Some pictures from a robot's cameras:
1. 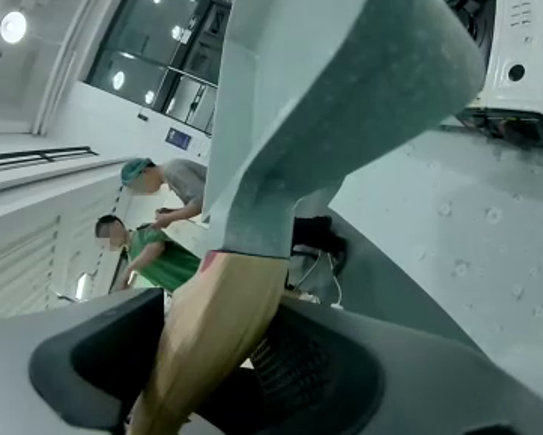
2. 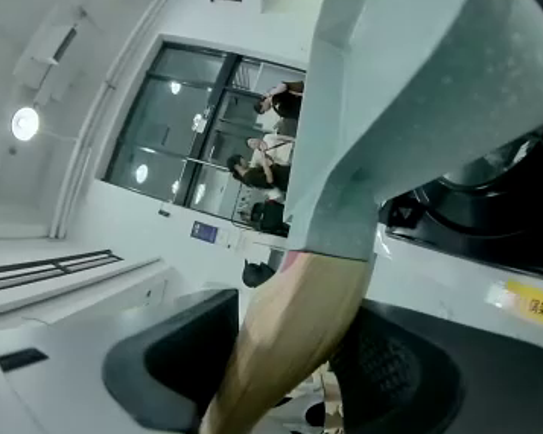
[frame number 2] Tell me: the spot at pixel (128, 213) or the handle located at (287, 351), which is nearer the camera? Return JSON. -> {"result": "handle located at (287, 351)"}
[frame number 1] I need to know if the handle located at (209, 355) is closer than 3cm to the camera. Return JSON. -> {"result": false}
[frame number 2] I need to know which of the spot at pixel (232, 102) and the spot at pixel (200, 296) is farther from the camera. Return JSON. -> {"result": "spot at pixel (232, 102)"}
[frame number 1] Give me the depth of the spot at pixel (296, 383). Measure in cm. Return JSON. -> {"result_cm": 7.3}
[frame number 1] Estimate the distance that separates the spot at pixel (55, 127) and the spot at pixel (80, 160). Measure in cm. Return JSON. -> {"result_cm": 178.5}
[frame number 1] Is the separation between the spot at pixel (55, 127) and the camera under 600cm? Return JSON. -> {"result": true}
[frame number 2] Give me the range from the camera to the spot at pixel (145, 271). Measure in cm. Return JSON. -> {"result_cm": 349.0}
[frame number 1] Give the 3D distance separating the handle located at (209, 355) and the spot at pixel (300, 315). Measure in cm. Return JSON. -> {"result_cm": 3.3}
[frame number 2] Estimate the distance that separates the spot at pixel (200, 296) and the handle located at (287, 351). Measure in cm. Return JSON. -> {"result_cm": 3.7}
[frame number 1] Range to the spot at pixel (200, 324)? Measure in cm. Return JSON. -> {"result_cm": 6.9}
